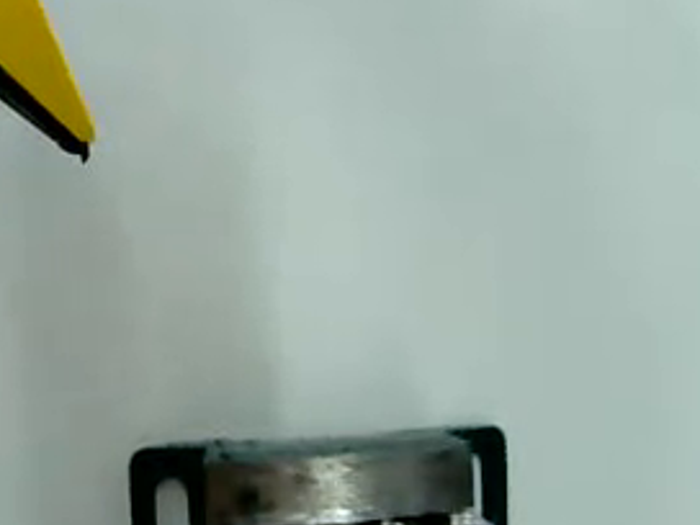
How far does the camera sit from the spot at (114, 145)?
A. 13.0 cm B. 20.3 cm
B

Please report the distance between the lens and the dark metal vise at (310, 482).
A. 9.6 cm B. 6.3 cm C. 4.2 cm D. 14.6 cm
A

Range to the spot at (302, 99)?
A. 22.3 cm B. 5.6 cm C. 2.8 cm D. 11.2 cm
A

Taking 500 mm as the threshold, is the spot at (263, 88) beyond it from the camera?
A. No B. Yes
A

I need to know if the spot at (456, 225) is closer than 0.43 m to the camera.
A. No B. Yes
B

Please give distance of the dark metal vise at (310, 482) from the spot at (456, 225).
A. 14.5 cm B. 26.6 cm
A

